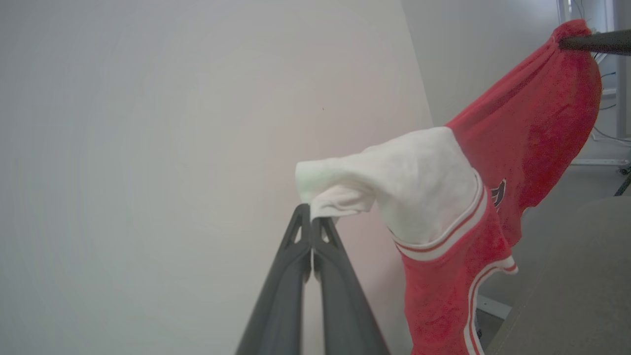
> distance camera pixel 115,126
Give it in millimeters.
244 millimeters
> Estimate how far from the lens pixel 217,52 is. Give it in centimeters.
29.7 centimeters
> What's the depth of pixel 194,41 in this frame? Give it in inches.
11.2 inches
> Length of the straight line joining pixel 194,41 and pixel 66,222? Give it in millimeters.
231 millimeters
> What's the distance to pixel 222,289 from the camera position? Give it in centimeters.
28.6 centimeters
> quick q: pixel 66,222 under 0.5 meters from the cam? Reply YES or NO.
YES
